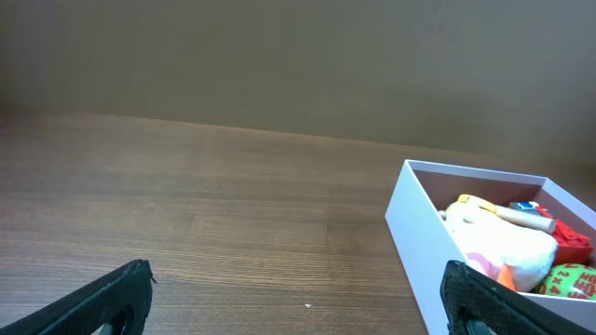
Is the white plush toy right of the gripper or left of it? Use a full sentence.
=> Relative to my fingers, the white plush toy is on my right.
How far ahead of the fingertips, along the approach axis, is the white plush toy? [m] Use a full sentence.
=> The approach depth from the fingertips to the white plush toy is about 0.161 m.
